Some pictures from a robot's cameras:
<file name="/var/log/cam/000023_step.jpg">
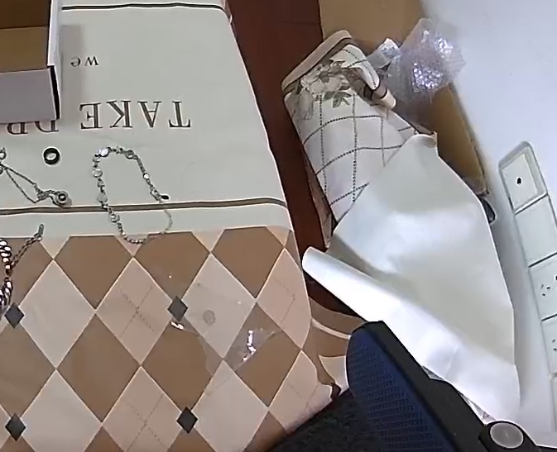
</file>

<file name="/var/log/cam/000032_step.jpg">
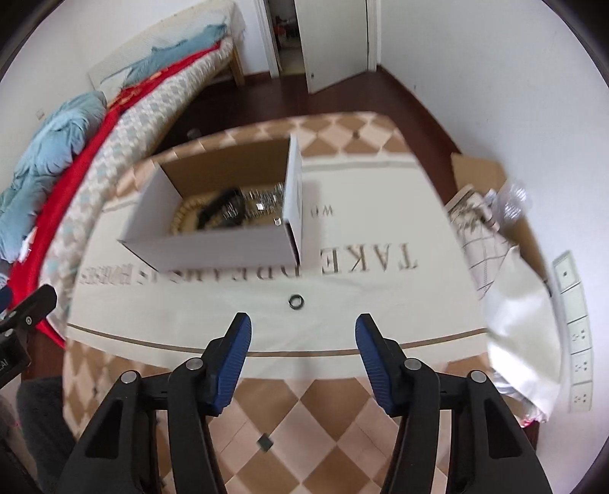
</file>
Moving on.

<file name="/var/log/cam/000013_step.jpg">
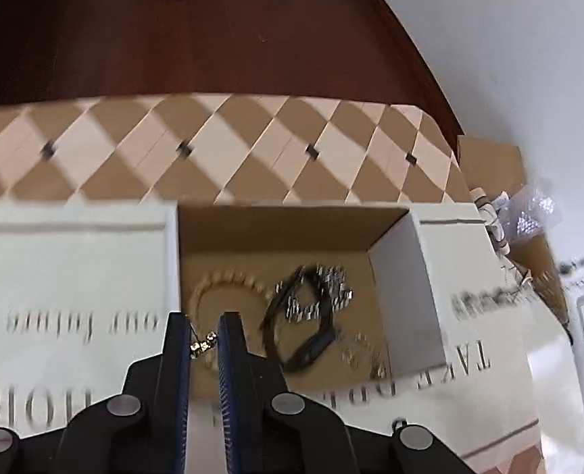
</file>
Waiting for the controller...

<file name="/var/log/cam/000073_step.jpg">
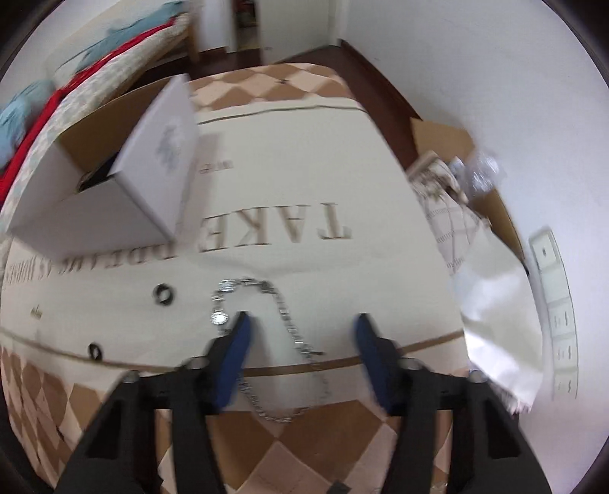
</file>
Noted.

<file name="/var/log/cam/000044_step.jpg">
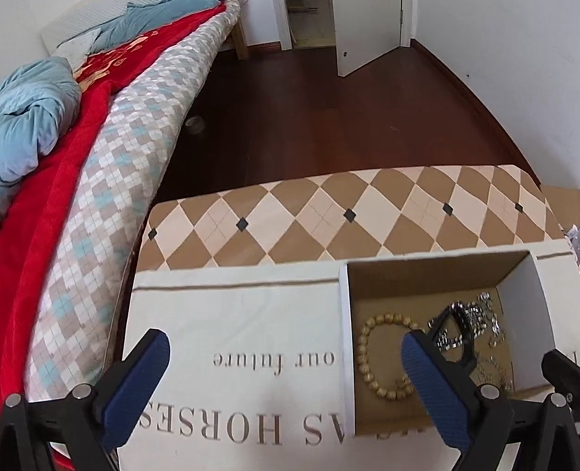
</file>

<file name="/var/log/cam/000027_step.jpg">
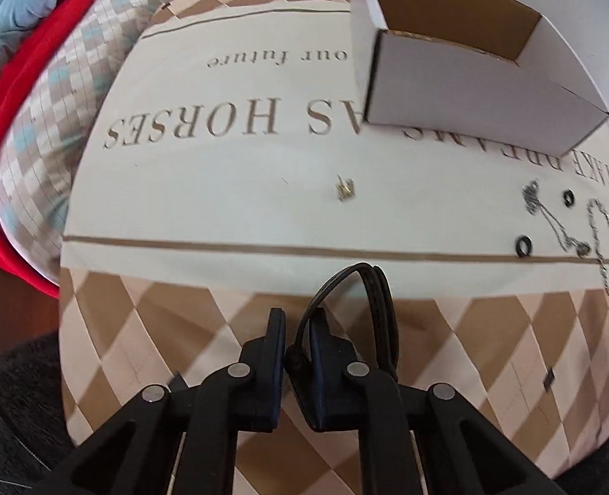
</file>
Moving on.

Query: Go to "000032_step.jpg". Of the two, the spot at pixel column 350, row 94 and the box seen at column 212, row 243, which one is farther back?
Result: The spot at pixel column 350, row 94
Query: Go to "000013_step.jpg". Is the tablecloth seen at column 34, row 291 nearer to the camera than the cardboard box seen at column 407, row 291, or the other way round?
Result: The tablecloth
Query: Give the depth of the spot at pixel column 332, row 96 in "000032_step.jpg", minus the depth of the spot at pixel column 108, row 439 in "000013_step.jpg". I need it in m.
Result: 1.213 meters
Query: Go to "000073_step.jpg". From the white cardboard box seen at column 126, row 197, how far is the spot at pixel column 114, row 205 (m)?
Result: 0.011 meters
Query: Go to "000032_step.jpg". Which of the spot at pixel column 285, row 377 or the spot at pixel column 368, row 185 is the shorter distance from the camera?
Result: The spot at pixel column 285, row 377
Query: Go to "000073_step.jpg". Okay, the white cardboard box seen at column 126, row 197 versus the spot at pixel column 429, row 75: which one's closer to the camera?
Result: The white cardboard box seen at column 126, row 197
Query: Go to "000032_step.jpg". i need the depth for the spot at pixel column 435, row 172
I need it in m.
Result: 0.872 meters
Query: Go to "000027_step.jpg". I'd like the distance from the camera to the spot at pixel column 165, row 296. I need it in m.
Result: 0.143 meters
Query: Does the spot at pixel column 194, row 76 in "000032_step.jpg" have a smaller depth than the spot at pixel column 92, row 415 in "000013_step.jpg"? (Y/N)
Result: N
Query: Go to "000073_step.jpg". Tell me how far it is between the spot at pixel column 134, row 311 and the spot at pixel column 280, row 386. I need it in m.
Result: 0.107 meters
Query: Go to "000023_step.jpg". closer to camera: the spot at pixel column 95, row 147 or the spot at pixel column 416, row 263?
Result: The spot at pixel column 95, row 147
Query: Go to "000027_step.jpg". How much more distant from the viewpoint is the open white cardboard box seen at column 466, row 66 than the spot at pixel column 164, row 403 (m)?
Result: 0.041 meters
